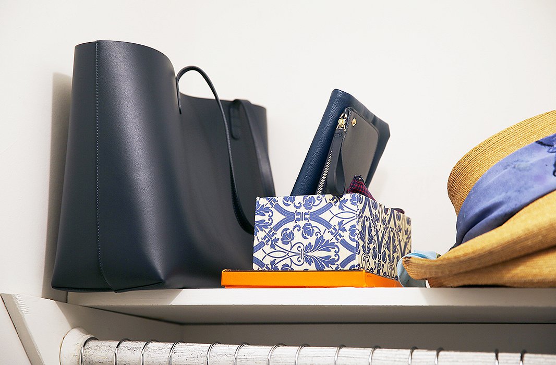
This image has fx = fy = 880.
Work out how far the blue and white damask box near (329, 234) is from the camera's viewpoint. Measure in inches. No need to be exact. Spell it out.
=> forty-four inches
